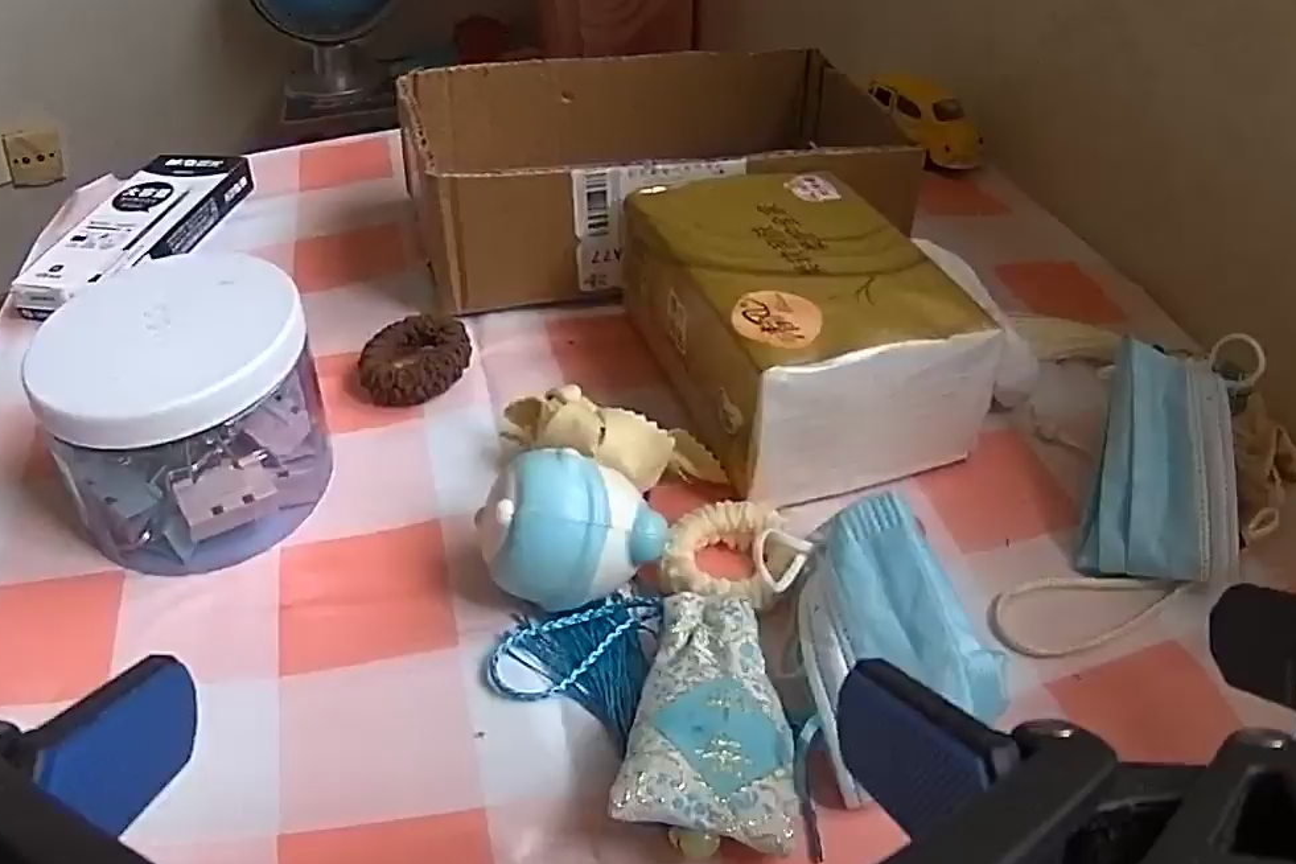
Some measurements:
Prompt: If you cropped inward from the right edge of this photo, which would be cut off first, the white lid at (181, 411) or the brown hair scrunchie at (414, 354)?
Response: the brown hair scrunchie

Prompt: So that the arms' paths don't cross, which object should the right-hand arm in the image handle, the blue brocade sachet at (710, 743) or the brown hair scrunchie at (414, 354)?
Response: the blue brocade sachet

Prompt: Which side of the white lid at (181, 411) is the midpoint between the blue brocade sachet at (710, 743) and the white lid at (181, 411), left or right?
Response: right

Prompt: Standing equally far from each, which of the brown hair scrunchie at (414, 354) or the gold tissue pack at (806, 325) would call for the longer focal length to fill the shot?
Response: the brown hair scrunchie

